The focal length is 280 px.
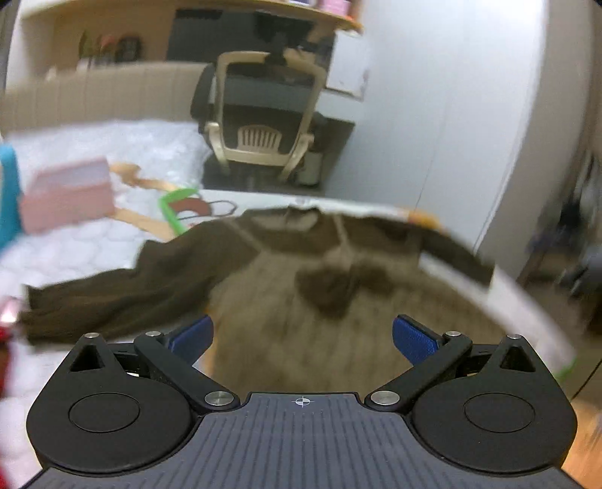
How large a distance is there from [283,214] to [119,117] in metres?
1.335

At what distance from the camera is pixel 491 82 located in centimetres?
71.4

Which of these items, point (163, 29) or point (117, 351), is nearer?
point (117, 351)

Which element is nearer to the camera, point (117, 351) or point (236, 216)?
point (117, 351)

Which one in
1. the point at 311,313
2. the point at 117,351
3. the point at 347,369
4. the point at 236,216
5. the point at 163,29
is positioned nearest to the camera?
the point at 117,351

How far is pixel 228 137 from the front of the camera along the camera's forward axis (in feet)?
3.839

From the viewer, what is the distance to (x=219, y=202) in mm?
499

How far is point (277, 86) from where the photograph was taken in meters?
1.071

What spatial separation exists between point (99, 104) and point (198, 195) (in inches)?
49.56

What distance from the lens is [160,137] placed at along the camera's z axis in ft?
3.117

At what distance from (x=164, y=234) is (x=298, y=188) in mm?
1739

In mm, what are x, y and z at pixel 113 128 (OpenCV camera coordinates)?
(-925, -587, 1047)

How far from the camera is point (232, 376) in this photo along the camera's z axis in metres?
0.218

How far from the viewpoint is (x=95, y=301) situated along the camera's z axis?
238 mm

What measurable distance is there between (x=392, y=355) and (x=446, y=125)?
3.464 ft

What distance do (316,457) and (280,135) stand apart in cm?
129.8

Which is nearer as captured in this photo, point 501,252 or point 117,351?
point 117,351

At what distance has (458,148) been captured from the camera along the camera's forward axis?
93.1 cm

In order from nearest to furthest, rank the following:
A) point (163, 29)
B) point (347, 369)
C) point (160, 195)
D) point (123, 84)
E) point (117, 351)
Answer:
point (117, 351) < point (347, 369) < point (160, 195) < point (123, 84) < point (163, 29)

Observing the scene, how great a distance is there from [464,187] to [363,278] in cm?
81.5

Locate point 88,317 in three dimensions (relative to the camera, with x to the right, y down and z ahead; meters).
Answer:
(-0.222, 0.072, 0.223)

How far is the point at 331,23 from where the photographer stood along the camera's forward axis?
153.3 centimetres

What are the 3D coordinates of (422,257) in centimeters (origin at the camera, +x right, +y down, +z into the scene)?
(22.7, 1.7, 50.1)
